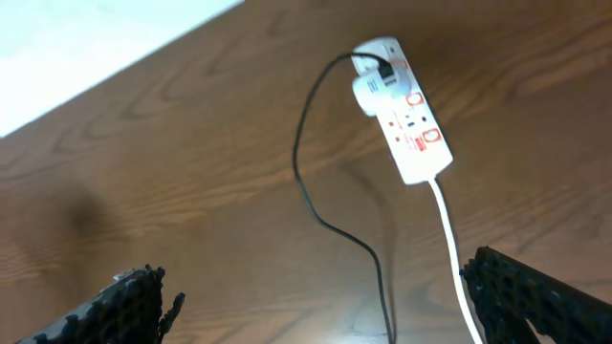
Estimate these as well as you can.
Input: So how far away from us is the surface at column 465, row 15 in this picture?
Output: 0.427 metres
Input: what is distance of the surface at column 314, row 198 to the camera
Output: 0.450 metres
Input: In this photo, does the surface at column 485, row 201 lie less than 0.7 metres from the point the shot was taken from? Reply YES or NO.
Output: YES
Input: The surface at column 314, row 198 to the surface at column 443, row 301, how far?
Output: 0.208 metres
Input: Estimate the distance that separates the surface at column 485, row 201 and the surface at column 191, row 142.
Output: 0.457 metres
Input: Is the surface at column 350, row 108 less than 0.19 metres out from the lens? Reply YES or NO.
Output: NO
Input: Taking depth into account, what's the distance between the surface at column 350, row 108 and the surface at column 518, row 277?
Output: 0.403 metres
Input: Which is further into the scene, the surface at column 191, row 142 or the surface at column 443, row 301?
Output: the surface at column 191, row 142
